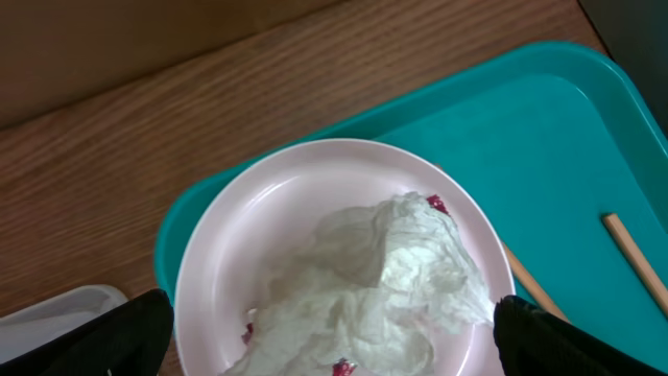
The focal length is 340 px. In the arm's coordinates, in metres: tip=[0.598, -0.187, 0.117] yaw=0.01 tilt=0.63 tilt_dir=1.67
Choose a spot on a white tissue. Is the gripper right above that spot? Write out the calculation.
White tissue: at (383, 280)
Spot straight below the gripper: (340, 285)
Gap right in the picture ≈ 0.019 m
Gap up in the picture ≈ 0.003 m
Picture right, in the arm's axes = (cos(yaw), sin(yaw)) = (cos(0.01), sin(0.01)) = (1.000, 0.010)
Picture up, in the arm's axes = (-sin(yaw), cos(yaw)) = (-0.010, 1.000)
Move = gap right * picture right + gap up * picture up = 0.019 * (1.000, 0.010) + 0.003 * (-0.010, 1.000) = (0.019, 0.003) m
Target = tip + move = (0.598, -0.187) + (0.019, 0.003) = (0.617, -0.184) m
Distance to move = sqrt(0.019^2 + 0.003^2) = 0.019 m
Lined up (within 0.02 m)? 0.019 < 0.02, so yes
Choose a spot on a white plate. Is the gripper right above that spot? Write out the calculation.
White plate: at (328, 175)
Spot straight below the gripper: (340, 285)
Gap right in the picture ≈ -0.009 m
Gap up in the picture ≈ 0.060 m
Picture right, in the arm's axes = (cos(yaw), sin(yaw)) = (cos(0.01), sin(0.01)) = (1.000, 0.010)
Picture up, in the arm's axes = (-sin(yaw), cos(yaw)) = (-0.010, 1.000)
Move = gap right * picture right + gap up * picture up = -0.009 * (1.000, 0.010) + 0.060 * (-0.010, 1.000) = (-0.010, 0.060) m
Target = tip + move = (0.598, -0.187) + (-0.010, 0.060) = (0.588, -0.127) m
Distance to move = sqrt((-0.010)^2 + 0.060^2) = 0.061 m
Lined up (within 0.02 m)? 0.061 >= 0.02, so no
